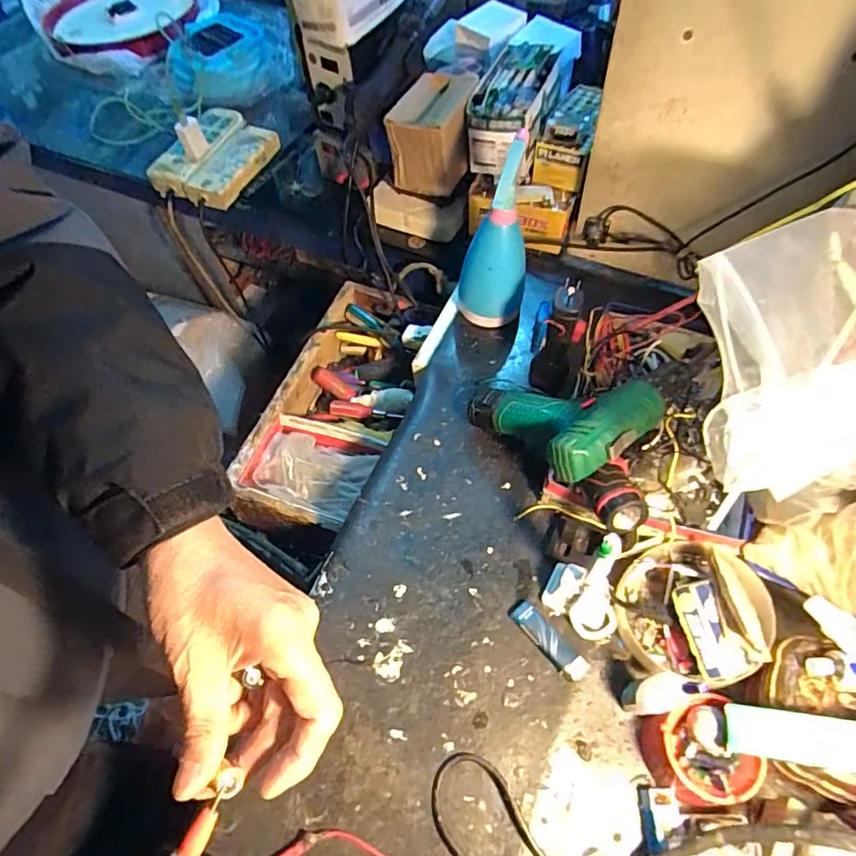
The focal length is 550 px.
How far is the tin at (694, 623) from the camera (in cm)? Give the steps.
Opposite edges: (614, 615), (776, 615)
Physical size ≈ 14.9 cm
Size in the image = 776 − 614 = 162 px
Distance from the camera = focal length × physical size / size in the image = 550 × 14.9 / 162 = 50.6 cm
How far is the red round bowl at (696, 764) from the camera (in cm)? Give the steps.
Opposite edges: (677, 708), (729, 812)
Physical size ≈ 9.6 cm
Size in the image = √((729 − 677)² + (812 − 708)²) = 116 px
Distance from the camera = focal length × physical size / size in the image = 550 × 9.6 / 116 = 45.5 cm
